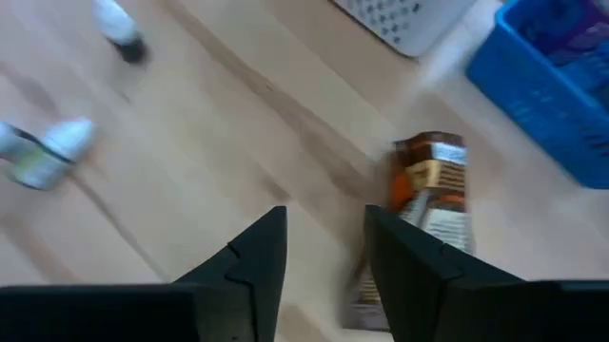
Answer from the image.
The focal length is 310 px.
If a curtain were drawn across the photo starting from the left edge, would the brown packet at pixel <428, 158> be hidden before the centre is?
no
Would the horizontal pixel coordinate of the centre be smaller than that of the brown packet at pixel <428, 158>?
yes
